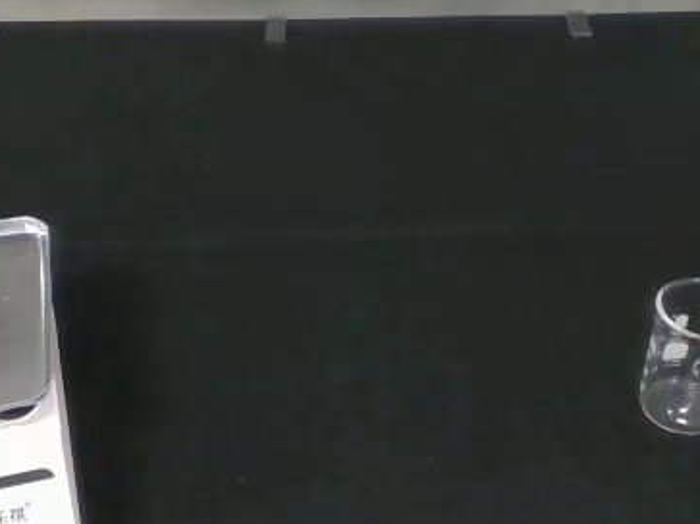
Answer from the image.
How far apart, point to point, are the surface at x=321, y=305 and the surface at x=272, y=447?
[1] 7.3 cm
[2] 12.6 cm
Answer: [2]
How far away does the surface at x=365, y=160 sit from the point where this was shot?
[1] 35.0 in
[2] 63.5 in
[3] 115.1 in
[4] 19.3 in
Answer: [1]
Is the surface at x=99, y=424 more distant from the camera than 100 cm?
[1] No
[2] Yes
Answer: [1]
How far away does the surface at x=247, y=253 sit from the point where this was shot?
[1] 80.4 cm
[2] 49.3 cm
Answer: [1]
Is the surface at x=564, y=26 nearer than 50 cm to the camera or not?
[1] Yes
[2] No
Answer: [2]
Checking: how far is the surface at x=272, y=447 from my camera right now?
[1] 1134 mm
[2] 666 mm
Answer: [2]
